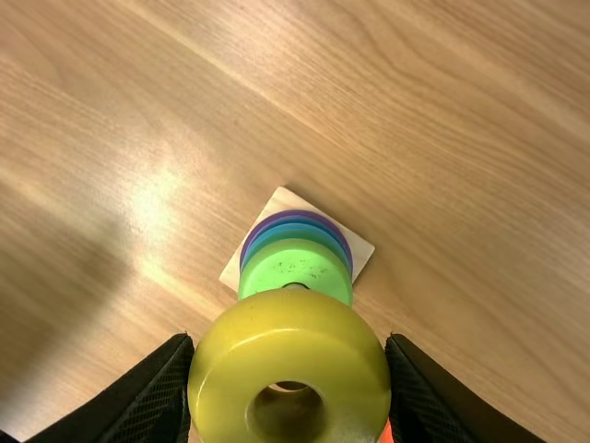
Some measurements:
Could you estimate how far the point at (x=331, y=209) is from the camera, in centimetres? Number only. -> 27.7
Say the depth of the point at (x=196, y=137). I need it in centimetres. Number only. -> 27.5
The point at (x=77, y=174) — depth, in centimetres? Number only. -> 27.7
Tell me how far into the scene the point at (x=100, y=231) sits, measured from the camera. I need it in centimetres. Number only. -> 28.0
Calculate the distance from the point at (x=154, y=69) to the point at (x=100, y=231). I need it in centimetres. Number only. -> 13.2
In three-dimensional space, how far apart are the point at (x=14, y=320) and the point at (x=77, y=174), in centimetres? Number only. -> 12.9
